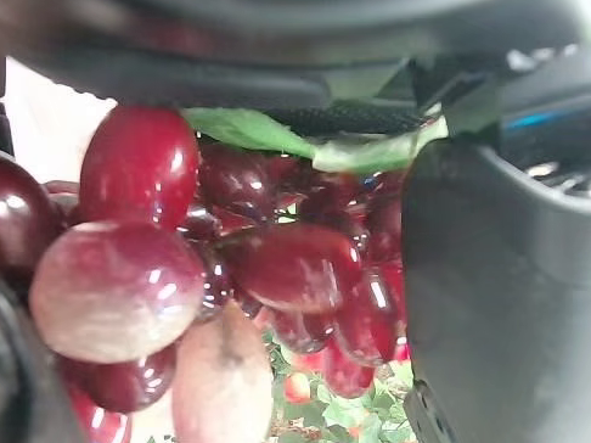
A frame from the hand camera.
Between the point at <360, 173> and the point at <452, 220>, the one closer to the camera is the point at <452, 220>.
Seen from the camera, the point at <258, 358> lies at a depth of 0.086 meters.
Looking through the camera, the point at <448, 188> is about 0.064 meters away.
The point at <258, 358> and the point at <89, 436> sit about 0.037 meters from each other.
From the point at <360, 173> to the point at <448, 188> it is 0.029 meters.
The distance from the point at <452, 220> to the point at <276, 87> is 0.037 meters.
